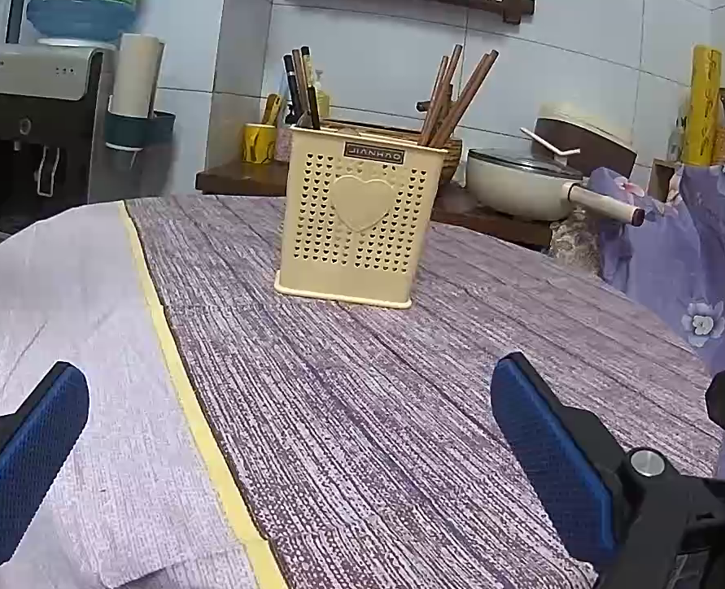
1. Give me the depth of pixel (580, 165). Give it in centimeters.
~113.7 cm
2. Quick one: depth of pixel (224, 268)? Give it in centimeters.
~49.4 cm
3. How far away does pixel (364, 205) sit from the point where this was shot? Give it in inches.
~17.2 in
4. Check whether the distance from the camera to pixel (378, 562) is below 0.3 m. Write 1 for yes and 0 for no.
1
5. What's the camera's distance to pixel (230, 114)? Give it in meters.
~1.171 m
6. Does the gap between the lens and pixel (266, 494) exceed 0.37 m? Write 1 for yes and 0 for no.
0
